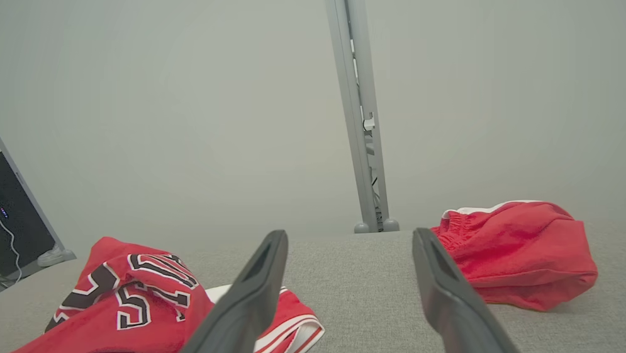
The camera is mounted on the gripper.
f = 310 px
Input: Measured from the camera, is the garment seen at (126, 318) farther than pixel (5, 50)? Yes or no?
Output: no
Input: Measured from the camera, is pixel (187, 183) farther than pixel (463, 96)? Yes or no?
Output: yes
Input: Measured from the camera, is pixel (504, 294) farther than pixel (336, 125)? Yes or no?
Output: no
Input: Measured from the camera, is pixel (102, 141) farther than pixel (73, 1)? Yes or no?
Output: yes
